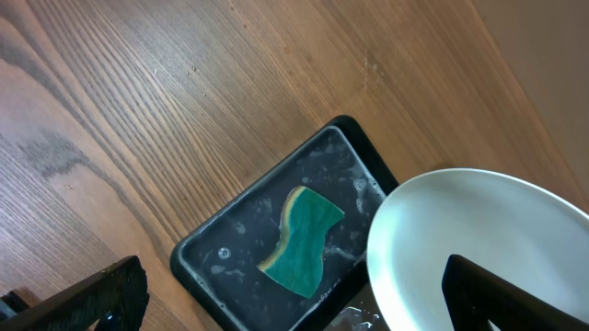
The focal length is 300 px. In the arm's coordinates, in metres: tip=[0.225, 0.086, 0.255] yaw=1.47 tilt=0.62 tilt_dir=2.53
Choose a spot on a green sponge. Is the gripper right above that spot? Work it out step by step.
Green sponge: pixel (293, 265)
Where the gripper would land: (220, 210)
Error right in the image ~ 0.085 m
Error up in the image ~ -0.065 m
Image right, in the arm's axes = (cos(yaw), sin(yaw)) = (cos(1.47), sin(1.47)) = (0.101, 0.995)
Image up, in the arm's axes = (-sin(yaw), cos(yaw)) = (-0.995, 0.101)
Move = error right * image right + error up * image up = 0.085 * (0.101, 0.995) + (-0.065) * (-0.995, 0.101) = (0.073, 0.078) m
Target = tip + move = (0.225, 0.086) + (0.073, 0.078) = (0.298, 0.164) m
Length of the move = sqrt(0.073**2 + 0.078**2) = 0.107 m
Lined up (within 0.02 m)? 0.107 >= 0.02, so no
